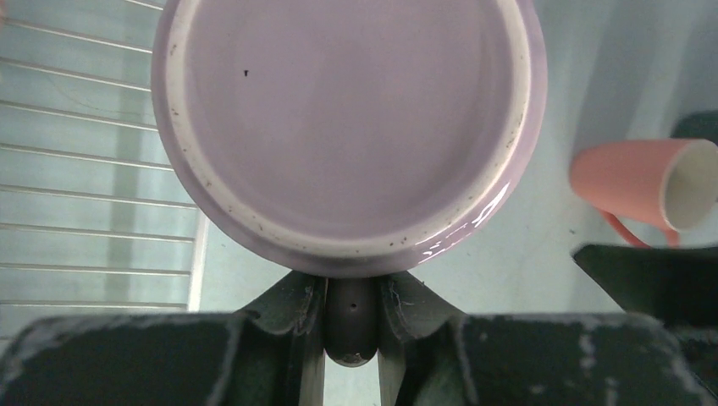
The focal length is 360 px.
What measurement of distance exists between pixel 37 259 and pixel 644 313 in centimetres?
40.4

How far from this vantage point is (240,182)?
88mm

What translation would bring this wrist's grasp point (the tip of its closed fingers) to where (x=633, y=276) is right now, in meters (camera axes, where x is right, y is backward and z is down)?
(0.165, -0.066, 0.025)

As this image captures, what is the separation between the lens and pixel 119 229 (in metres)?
0.268

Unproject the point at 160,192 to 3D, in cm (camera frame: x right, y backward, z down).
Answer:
(-15.1, -27.2, -0.9)

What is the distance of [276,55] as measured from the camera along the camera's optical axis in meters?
0.091

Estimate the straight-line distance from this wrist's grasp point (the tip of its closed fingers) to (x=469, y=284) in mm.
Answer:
272

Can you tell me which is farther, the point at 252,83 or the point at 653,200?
the point at 653,200

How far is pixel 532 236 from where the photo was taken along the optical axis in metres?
0.402

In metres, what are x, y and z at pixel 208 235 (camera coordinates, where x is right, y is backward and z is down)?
(-0.122, -0.290, 0.025)

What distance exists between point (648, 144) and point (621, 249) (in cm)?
18.6

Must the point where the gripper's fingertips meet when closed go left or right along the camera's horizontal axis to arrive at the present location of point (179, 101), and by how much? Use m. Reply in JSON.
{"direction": "left", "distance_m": 0.041}

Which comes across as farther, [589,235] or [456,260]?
[589,235]

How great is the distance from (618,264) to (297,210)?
8.42 inches

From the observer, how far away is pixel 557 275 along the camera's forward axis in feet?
1.398

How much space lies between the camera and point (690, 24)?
1.368 feet

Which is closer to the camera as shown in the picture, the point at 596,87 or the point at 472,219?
the point at 472,219

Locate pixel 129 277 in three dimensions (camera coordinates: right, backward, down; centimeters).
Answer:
(-17.8, -27.7, 5.6)

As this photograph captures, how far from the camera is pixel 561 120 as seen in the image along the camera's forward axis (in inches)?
15.07

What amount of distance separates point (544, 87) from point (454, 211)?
39 mm

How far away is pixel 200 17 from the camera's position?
8.4cm

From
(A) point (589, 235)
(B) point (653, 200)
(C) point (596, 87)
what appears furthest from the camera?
(A) point (589, 235)

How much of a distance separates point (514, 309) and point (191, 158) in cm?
41.4

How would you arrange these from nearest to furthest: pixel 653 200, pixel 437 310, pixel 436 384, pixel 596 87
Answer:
1. pixel 436 384
2. pixel 437 310
3. pixel 653 200
4. pixel 596 87

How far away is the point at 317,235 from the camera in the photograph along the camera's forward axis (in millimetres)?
88

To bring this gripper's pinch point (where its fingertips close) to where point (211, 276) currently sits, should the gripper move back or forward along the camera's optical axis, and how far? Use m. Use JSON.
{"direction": "forward", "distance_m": 0.148}

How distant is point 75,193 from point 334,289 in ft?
0.821
